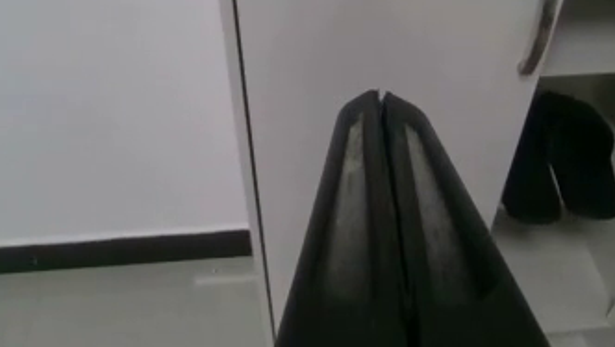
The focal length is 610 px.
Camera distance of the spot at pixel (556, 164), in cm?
74.4cm
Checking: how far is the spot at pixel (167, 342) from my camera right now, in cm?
97.3cm
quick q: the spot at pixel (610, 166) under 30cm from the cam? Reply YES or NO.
NO
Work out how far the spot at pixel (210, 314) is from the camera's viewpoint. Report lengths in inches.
39.4in
